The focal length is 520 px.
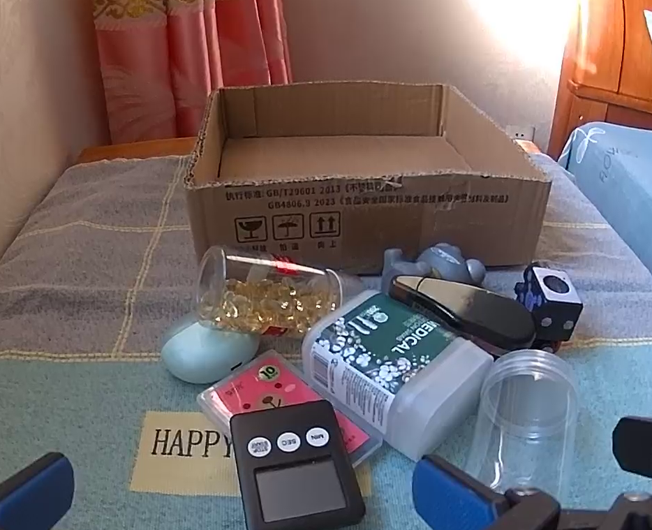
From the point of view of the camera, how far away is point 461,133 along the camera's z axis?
0.51 metres

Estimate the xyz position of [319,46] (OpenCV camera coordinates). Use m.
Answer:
(-0.001, -0.511, 1.141)

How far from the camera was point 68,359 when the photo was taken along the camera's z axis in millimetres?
296

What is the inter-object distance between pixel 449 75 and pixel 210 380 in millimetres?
1142

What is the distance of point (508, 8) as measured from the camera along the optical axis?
1116mm

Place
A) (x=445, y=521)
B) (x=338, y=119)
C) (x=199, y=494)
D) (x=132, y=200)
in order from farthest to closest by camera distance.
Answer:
(x=338, y=119) > (x=132, y=200) > (x=199, y=494) > (x=445, y=521)

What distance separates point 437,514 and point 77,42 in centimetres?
66.7

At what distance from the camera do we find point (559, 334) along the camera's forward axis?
0.955 ft

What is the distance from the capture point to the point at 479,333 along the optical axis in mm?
268

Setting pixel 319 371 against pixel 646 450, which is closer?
pixel 646 450

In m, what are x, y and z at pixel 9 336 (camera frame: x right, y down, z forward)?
(-0.214, 0.044, 0.305)

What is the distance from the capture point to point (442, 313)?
0.906ft

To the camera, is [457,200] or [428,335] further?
[457,200]

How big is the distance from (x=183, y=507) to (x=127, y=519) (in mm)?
29

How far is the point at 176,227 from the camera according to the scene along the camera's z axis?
0.42 m

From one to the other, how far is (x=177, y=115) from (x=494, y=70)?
881mm

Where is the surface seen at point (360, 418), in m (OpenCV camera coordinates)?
(0.019, 0.077, 0.255)

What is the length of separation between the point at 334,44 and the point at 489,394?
105.2cm

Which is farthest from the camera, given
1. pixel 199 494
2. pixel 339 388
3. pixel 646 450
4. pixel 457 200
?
pixel 457 200

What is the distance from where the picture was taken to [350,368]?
24.9cm

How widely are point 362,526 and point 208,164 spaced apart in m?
0.29

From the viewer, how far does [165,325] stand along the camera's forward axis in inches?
12.82
